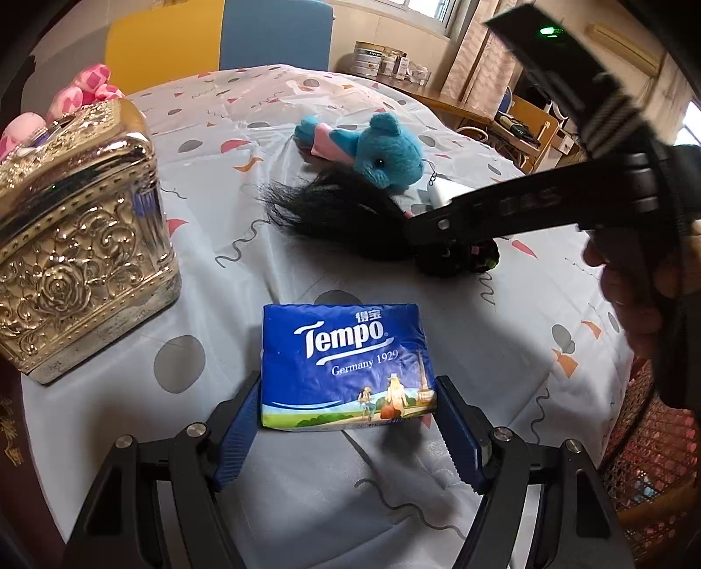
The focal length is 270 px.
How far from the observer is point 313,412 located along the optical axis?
0.097 meters

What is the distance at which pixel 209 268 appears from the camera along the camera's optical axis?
0.150 metres

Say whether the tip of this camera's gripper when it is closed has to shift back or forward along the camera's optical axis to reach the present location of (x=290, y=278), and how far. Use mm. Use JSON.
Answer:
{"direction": "forward", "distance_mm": 28}

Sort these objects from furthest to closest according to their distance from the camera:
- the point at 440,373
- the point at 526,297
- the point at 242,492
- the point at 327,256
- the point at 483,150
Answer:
the point at 483,150 → the point at 526,297 → the point at 327,256 → the point at 440,373 → the point at 242,492

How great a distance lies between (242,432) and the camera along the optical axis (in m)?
0.081

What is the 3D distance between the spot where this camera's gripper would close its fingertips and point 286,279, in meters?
0.068

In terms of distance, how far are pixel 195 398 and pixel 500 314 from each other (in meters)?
0.201

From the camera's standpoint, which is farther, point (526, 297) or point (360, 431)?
point (526, 297)

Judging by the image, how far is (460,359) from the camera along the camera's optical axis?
148mm

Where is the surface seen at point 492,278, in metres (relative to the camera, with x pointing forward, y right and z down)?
(0.202, 0.121, -0.023)

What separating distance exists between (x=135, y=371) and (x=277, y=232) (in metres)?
0.130

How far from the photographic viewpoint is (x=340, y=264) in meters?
0.175

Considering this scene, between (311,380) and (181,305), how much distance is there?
0.297 ft

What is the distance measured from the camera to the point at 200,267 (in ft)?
0.488

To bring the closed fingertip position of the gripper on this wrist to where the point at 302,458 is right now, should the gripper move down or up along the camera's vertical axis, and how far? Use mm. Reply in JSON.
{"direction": "down", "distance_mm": 31}

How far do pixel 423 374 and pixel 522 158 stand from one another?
2.112 meters

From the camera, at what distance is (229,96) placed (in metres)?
0.366

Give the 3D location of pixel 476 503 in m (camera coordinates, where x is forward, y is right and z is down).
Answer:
(0.096, 0.064, 0.099)

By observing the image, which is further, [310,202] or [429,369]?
[310,202]

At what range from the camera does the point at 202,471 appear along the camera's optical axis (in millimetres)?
54

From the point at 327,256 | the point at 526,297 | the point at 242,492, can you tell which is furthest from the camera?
the point at 526,297

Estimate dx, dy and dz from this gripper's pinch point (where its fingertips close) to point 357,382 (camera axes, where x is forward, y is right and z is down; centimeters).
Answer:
(-2.7, 0.4, -0.4)

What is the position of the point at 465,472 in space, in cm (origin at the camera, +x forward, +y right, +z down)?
(6.7, 3.7, 5.3)

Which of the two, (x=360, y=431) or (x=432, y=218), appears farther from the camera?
(x=432, y=218)

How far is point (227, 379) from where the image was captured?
11.5cm

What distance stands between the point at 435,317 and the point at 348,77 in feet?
2.680

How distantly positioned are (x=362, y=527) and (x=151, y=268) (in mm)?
150
